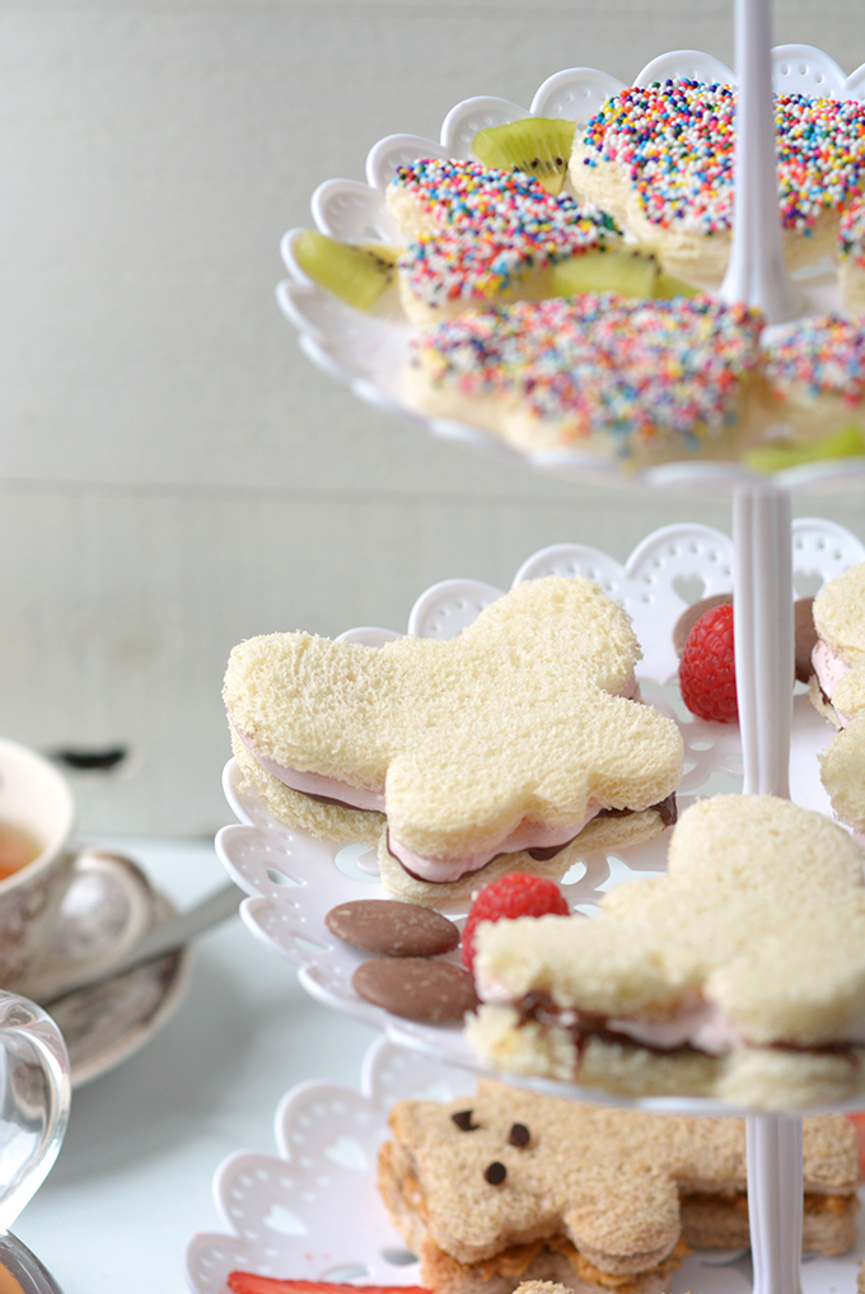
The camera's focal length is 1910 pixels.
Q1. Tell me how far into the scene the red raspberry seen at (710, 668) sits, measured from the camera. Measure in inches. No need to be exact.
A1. 15

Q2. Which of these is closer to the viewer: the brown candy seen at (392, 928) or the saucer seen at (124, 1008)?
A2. brown candy

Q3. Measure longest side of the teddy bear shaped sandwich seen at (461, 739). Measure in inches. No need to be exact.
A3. 3

